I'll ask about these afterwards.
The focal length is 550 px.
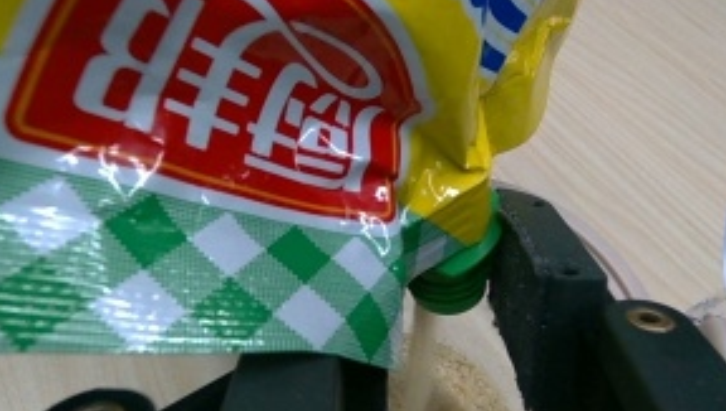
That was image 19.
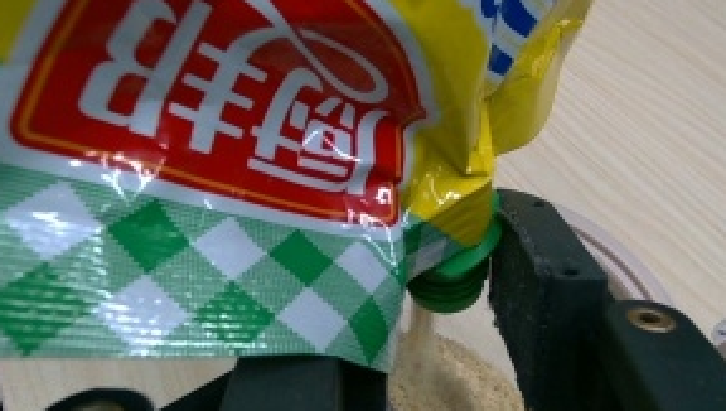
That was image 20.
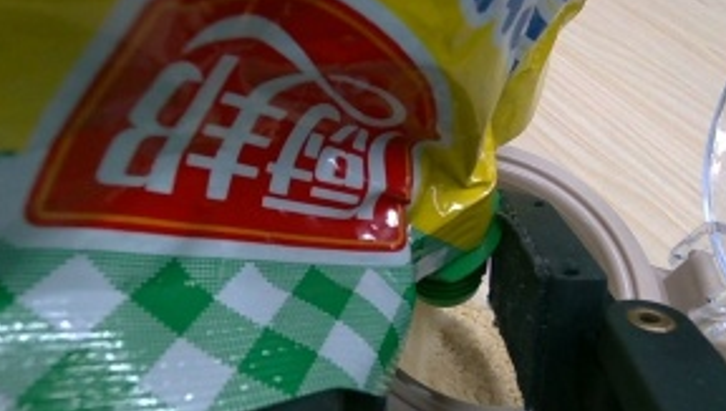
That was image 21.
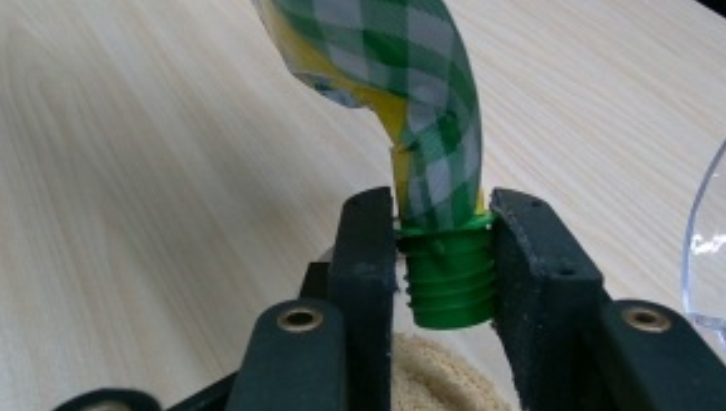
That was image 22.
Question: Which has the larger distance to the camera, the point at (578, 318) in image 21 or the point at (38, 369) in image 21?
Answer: The point at (578, 318) in image 21

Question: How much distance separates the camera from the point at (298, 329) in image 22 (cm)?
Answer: Approximately 7.2 centimetres

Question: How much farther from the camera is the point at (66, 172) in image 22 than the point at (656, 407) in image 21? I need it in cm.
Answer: 19.7 centimetres

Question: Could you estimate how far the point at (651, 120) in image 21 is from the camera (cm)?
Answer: Approximately 30.3 centimetres

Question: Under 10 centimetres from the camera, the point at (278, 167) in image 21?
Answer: Yes

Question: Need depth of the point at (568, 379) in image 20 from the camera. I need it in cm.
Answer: Approximately 7.8 centimetres

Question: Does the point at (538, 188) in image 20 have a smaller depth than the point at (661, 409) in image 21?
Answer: No

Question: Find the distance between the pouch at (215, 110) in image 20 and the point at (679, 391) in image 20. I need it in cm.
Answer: Approximately 6.6 centimetres

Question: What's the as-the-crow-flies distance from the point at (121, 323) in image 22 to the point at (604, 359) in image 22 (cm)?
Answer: Approximately 18.6 centimetres

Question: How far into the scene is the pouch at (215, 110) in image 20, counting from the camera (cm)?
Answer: Approximately 7.6 centimetres

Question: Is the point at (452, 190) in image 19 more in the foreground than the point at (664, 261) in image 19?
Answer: Yes

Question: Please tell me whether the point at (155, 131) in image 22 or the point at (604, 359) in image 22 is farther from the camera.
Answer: The point at (155, 131) in image 22

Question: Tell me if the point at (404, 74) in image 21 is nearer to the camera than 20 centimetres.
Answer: Yes

